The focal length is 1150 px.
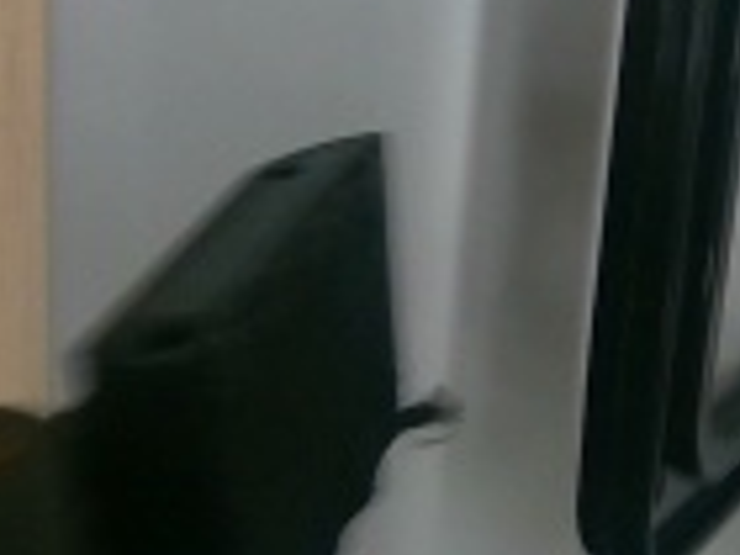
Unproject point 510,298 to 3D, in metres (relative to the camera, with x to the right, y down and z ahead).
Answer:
(0.015, 0.002, 0.120)

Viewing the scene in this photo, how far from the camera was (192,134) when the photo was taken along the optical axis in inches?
5.25

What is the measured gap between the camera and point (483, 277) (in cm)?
12.0

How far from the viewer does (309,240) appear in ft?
0.277

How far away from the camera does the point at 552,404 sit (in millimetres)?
123

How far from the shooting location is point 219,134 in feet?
0.428

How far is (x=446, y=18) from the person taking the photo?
0.128 metres

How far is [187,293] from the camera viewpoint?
0.260 feet

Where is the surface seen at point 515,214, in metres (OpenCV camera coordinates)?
(0.015, -0.006, 0.118)

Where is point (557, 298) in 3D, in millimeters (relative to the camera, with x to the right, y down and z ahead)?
(19, 2, 119)

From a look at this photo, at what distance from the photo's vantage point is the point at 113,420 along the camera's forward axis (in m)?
0.076

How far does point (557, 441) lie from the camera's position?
0.414ft

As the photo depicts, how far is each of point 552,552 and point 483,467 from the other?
22 mm
